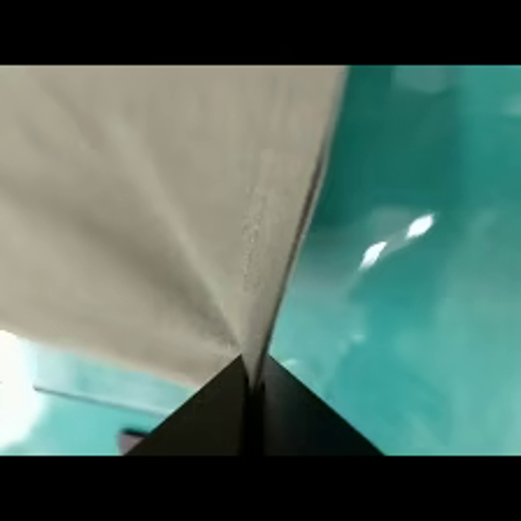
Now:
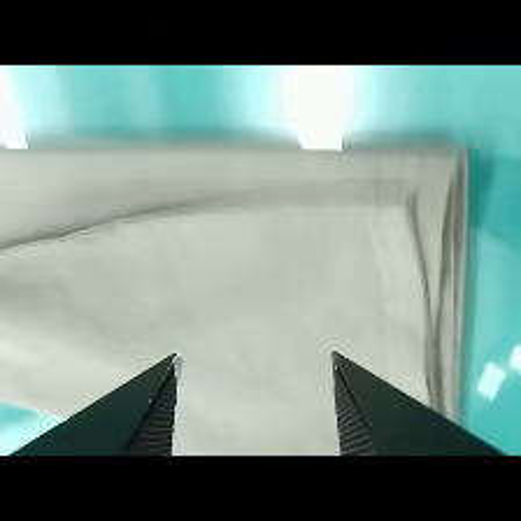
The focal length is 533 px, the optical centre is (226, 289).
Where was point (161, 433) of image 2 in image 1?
on the gripper
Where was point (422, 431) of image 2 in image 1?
on the gripper
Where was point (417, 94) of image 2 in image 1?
out of view
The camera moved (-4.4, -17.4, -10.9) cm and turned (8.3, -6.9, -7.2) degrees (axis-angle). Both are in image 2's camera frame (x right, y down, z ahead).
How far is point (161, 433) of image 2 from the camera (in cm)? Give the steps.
Same point in image 1: it moves with the camera, so can't triangulate
Depth by eye ≈ 14.8 cm
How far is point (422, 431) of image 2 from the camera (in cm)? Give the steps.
Same point in image 1: it moves with the camera, so can't triangulate
Depth by eye ≈ 11.3 cm
